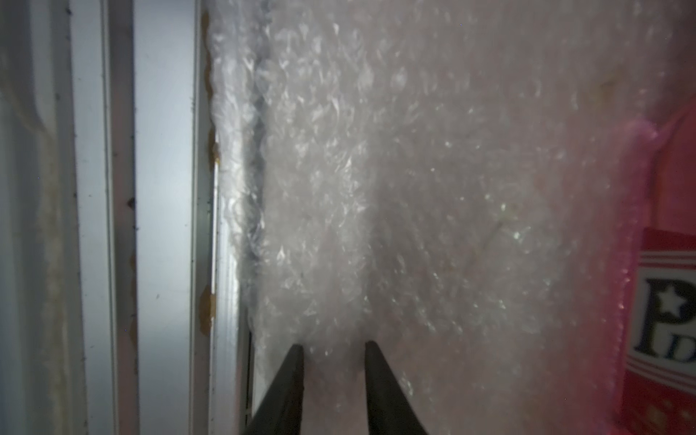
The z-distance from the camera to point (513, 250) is ten centimetres.
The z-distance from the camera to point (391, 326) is ten centimetres.
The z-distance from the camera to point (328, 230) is nine centimetres.
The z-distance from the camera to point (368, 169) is nine centimetres.
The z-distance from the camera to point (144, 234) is nine centimetres.
